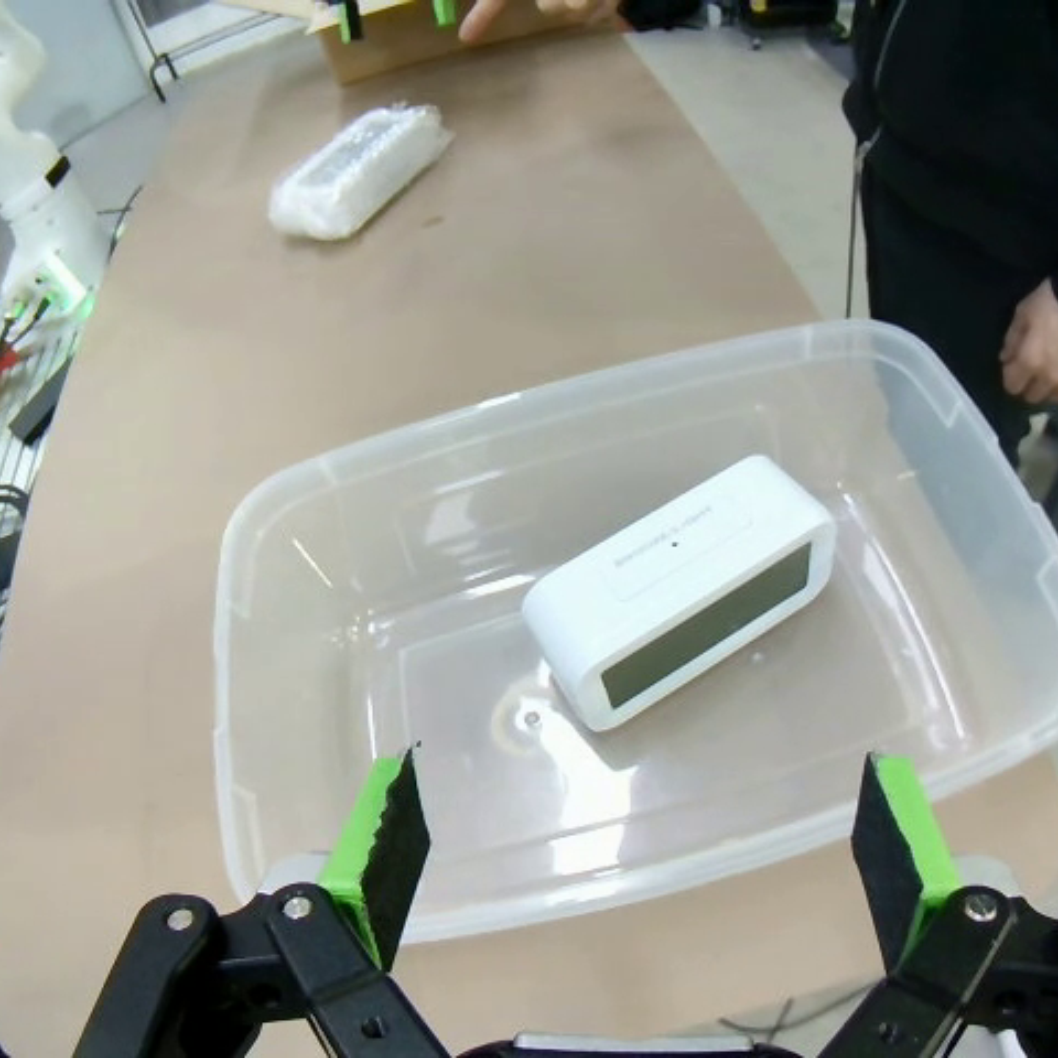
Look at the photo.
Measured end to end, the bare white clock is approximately 13.2 cm.
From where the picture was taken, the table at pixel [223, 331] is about 57.7 cm away.
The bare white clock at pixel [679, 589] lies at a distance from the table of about 46.1 cm.
